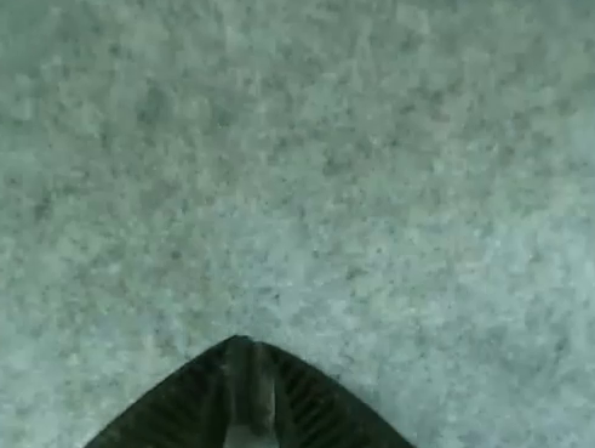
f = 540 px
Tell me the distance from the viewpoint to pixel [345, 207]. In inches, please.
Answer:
Approximately 4.1 in.
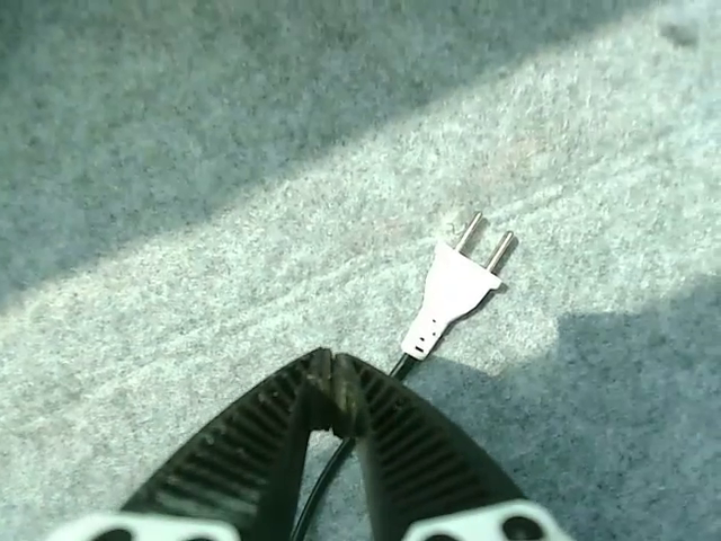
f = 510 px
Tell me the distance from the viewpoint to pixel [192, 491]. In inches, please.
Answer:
Approximately 3.1 in.
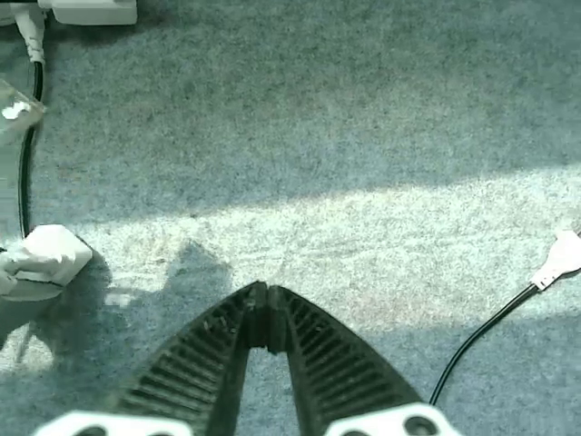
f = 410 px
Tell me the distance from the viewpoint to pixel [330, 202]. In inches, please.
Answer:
Approximately 10.4 in.
